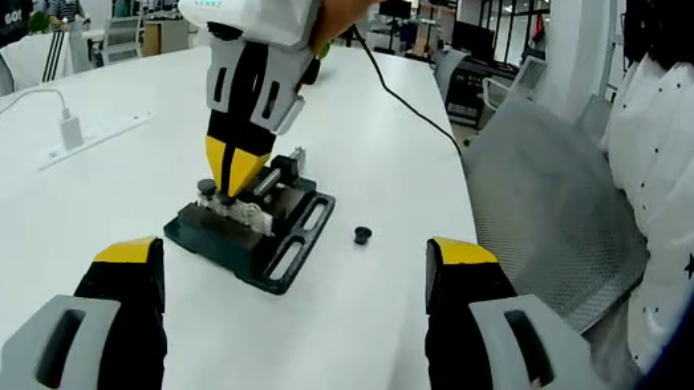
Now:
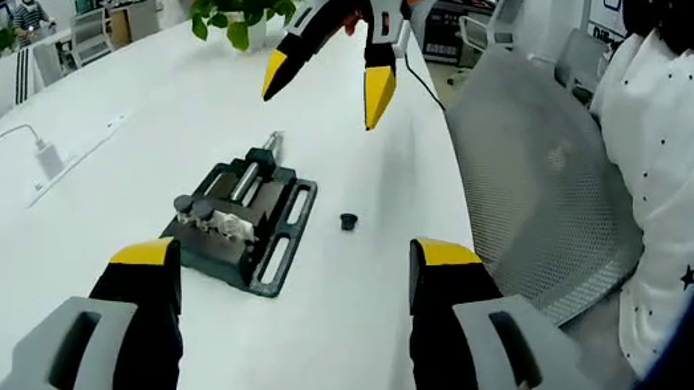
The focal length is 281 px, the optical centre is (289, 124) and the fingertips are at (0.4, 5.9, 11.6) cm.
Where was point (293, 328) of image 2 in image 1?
[298, 326]
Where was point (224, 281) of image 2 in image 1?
[232, 272]
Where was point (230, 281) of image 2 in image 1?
[237, 273]
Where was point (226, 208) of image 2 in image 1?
[247, 200]
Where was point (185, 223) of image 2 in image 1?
[203, 207]
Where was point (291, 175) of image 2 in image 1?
[312, 186]
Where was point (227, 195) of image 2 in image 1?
[249, 191]
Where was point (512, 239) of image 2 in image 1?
[520, 268]
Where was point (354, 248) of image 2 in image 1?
[366, 259]
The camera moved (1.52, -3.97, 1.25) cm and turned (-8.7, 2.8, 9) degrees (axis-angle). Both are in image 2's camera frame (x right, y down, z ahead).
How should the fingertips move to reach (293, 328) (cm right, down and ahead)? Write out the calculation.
Match in image 1: (298, 326)
Lens distortion: too large to triangulate
Depth by eye ≈ 18.2 cm
Right of the camera ≈ 0.3 cm
Down from the camera ≈ 16.4 cm
From the fingertips = (right, down, depth) - fingertips = (0.3, 16.4, 18.2) - (0.4, 5.9, 11.6) = (-0.1, 10.5, 6.6) cm
Between the fingers? no
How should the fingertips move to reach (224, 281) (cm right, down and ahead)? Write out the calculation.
Match in image 1: (232, 272)
Lens distortion: too large to triangulate
Depth by eye ≈ 22.1 cm
Right of the camera ≈ -5.9 cm
Down from the camera ≈ 14.3 cm
From the fingertips = (right, down, depth) - fingertips = (-5.9, 14.3, 22.1) - (0.4, 5.9, 11.6) = (-6.3, 8.4, 10.5) cm
Between the fingers? no
